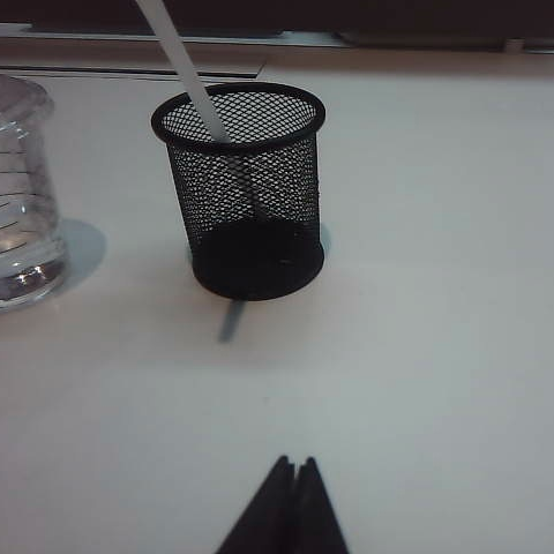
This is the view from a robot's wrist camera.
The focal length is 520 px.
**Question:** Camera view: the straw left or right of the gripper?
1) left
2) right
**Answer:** 1) left

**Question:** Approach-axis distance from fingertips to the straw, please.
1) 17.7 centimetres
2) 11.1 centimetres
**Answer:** 1) 17.7 centimetres

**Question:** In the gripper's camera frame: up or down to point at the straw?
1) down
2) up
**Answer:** 2) up

